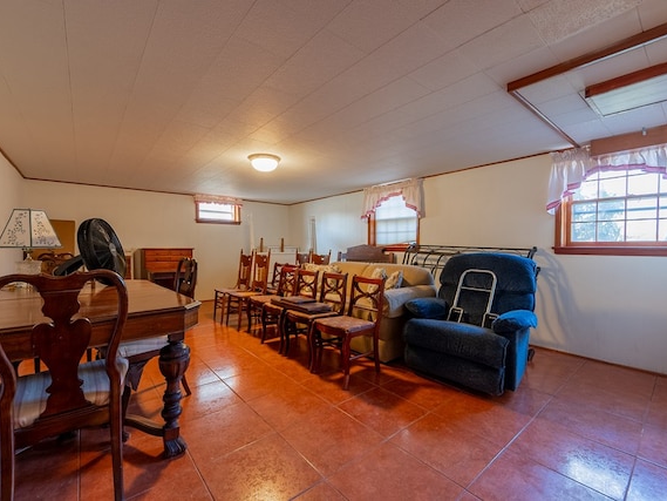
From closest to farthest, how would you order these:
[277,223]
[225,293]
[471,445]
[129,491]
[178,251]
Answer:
[129,491] → [471,445] → [225,293] → [178,251] → [277,223]

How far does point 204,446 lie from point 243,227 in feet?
17.5

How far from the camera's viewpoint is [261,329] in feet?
12.9

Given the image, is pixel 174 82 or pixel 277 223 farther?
pixel 277 223

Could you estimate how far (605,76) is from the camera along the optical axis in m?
1.94

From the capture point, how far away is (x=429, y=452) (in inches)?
66.5

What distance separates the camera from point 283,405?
2141 mm

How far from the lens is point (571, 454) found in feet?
5.63

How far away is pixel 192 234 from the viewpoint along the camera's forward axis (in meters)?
5.99

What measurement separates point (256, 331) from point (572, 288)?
3628 mm

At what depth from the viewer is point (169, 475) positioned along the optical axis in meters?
1.46

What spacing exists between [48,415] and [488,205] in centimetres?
427

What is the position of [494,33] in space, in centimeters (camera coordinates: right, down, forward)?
(78, -106, 155)

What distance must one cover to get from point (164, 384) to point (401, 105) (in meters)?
2.85

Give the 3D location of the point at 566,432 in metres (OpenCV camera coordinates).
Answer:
(1.40, 1.10, 1.92)

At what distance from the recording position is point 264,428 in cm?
186

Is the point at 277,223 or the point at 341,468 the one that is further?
the point at 277,223

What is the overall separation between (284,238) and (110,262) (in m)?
5.52

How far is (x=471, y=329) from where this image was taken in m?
2.46

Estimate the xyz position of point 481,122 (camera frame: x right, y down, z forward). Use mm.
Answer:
(1232, -1073, 2647)

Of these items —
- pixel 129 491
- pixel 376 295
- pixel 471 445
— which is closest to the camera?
pixel 129 491

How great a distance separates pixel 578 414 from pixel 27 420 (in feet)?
9.78

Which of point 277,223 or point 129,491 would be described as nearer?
point 129,491
